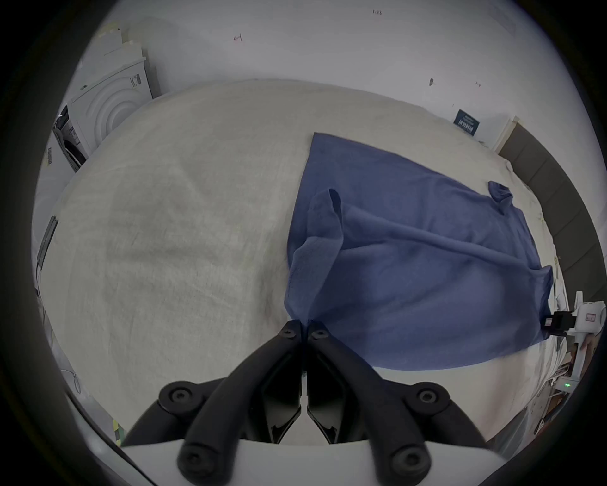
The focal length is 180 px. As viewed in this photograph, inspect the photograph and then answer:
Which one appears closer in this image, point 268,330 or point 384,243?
point 268,330

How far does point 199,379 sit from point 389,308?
178 mm

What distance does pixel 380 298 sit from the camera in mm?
153

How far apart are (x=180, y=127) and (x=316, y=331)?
0.47 meters

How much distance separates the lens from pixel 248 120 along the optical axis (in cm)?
28.7

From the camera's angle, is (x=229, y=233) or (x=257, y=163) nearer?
(x=229, y=233)

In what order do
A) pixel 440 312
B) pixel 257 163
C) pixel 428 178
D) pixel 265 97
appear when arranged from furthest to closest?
pixel 265 97, pixel 428 178, pixel 257 163, pixel 440 312

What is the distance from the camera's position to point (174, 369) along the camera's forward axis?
0.330ft

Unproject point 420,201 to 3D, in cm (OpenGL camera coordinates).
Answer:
(16.6, 6.0, -21.7)

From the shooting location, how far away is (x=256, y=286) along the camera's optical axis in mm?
143

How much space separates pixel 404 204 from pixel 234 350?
248 millimetres

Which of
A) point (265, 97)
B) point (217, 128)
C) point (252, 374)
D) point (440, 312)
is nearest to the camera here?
point (252, 374)

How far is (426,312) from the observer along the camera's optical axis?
14.9cm

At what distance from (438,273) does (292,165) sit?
22.4 centimetres

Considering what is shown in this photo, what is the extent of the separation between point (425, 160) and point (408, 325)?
0.30 metres

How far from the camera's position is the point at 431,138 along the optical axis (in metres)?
0.35

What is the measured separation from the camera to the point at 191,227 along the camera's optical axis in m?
0.17

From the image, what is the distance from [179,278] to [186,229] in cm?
5.4

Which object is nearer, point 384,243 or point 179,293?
point 179,293

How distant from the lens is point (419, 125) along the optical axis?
15.76 inches

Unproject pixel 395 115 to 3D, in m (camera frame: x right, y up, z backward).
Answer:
(0.274, 0.381, -0.400)

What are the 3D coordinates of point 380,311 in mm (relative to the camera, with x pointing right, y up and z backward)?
(70, -63, -148)

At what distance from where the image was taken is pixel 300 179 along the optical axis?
0.21m
